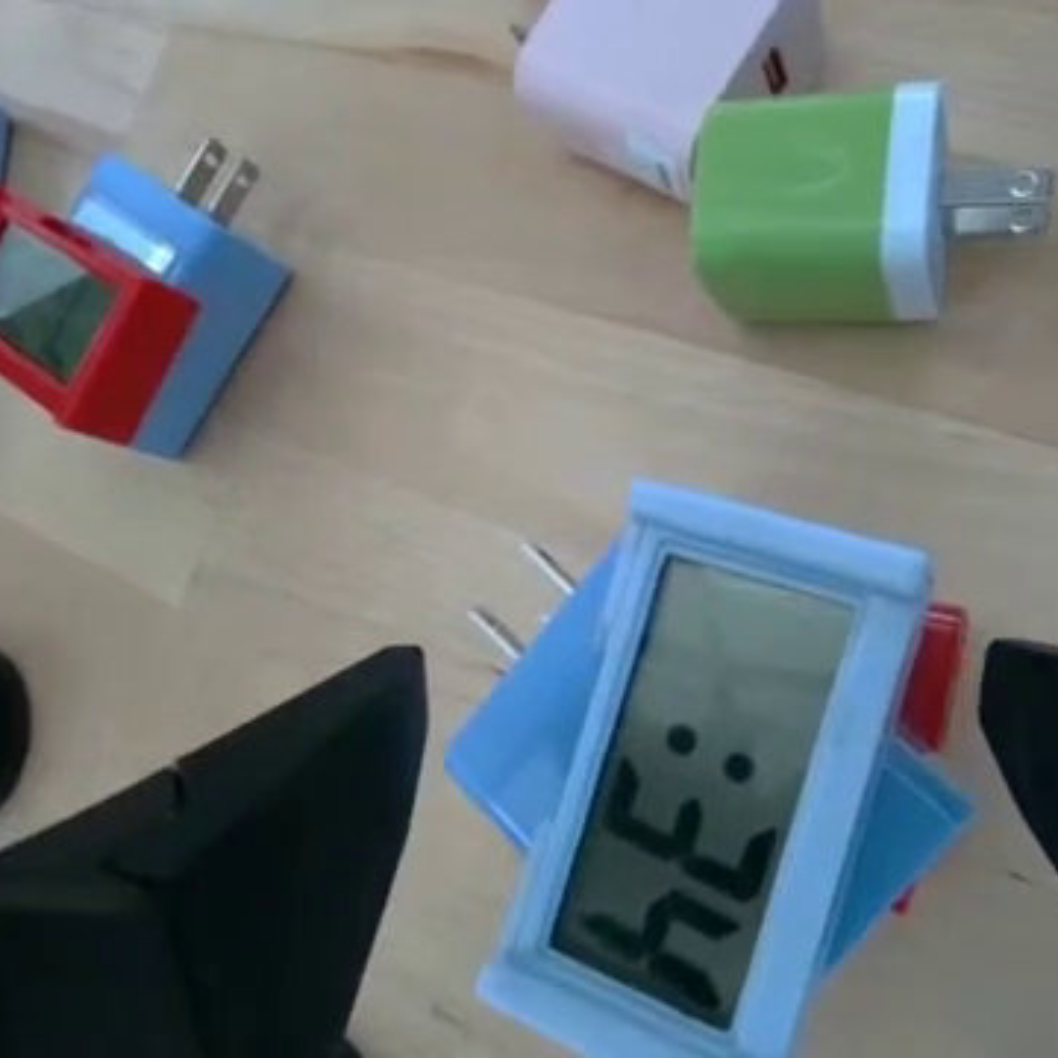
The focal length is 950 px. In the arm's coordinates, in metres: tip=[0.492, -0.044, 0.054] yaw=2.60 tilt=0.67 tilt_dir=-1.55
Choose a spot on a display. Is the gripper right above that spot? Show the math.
Display: at (721, 771)
Where the gripper would land: (721, 689)
Gap right in the picture ≈ 0.001 m
Gap up in the picture ≈ -0.009 m
Picture right, in the arm's axes = (cos(yaw), sin(yaw)) = (cos(2.60), sin(2.60)) = (-0.857, 0.516)
Picture up, in the arm's axes = (-sin(yaw), cos(yaw)) = (-0.516, -0.857)
Move = gap right × picture right + gap up × picture up = 0.001 × (-0.857, 0.516) + (-0.009) × (-0.516, -0.857) = (0.004, 0.008) m
Target = tip + move = (0.492, -0.044) + (0.004, 0.008) = (0.496, -0.036) m
Length of the move = √(0.004² + 0.008²) = 0.009 m
Lined up (within 0.02 m)? 0.009 < 0.02, so yes
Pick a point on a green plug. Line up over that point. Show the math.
Green plug: at (824, 201)
Where the gripper would land: (721, 689)
Gap right in the picture ≈ 0.008 m
Gap up in the picture ≈ 0.076 m
Picture right, in the arm's axes = (cos(yaw), sin(yaw)) = (cos(2.60), sin(2.60)) = (-0.857, 0.516)
Picture up, in the arm's axes = (-sin(yaw), cos(yaw)) = (-0.516, -0.857)
Move = gap right × picture right + gap up × picture up = 0.008 × (-0.857, 0.516) + 0.076 × (-0.516, -0.857) = (-0.046, -0.061) m
Target = tip + move = (0.492, -0.044) + (-0.046, -0.061) = (0.446, -0.105) m
Length of the move = √((-0.046)² + (-0.061)²) = 0.076 m
Lined up already (within 0.02 m)? 0.076 ≥ 0.02, so no
